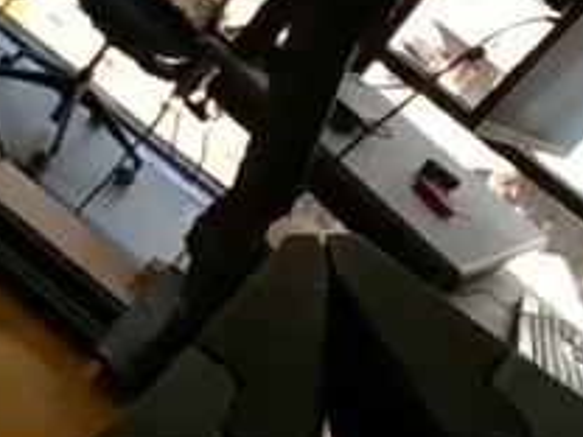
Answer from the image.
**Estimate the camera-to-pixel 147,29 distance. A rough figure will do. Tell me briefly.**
3.2 meters.

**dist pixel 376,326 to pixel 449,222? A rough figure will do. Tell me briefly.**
1.2 meters or so.

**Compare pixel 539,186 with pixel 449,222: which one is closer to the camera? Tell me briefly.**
Pixel 449,222, I think.

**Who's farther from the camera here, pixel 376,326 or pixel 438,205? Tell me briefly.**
Pixel 438,205 is more distant.

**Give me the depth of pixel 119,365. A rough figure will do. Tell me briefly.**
Depth: 0.7 meters.

